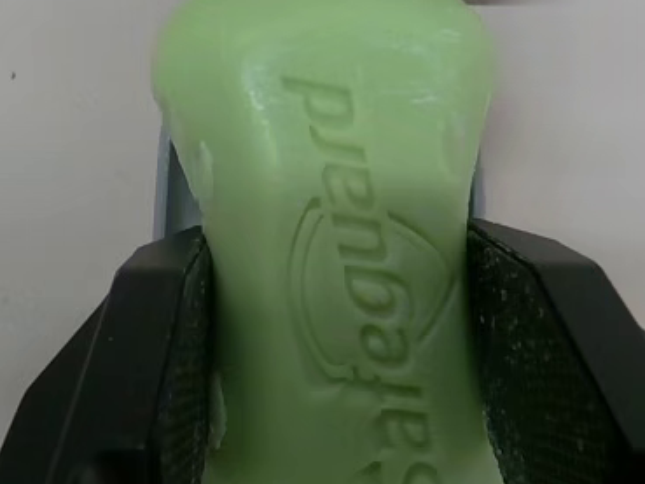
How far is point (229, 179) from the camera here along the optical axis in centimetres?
8.5

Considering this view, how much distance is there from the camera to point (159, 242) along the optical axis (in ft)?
0.28

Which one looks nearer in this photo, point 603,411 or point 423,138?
point 603,411

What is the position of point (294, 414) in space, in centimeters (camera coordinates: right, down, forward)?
(-0.3, 2.0, 8.3)

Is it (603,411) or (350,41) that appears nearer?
(603,411)

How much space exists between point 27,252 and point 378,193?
0.197ft

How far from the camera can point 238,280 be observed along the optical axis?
85 mm

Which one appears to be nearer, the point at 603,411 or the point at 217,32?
the point at 603,411

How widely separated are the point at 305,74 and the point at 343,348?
0.04m

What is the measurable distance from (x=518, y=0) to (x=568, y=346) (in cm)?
8.2

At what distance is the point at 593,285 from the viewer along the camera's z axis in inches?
2.83

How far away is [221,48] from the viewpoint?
0.09 meters

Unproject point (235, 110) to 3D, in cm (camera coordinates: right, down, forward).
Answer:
(-1.1, -1.7, 8.6)

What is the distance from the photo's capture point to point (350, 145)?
0.278 ft

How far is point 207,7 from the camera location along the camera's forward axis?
0.310ft

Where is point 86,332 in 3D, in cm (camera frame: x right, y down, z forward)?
(-2.4, 0.9, 6.7)

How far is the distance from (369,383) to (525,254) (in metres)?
0.02

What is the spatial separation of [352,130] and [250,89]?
0.045 ft

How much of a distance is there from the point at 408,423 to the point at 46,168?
0.234 feet

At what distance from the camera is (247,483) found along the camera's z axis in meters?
0.08

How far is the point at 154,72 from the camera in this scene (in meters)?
0.10
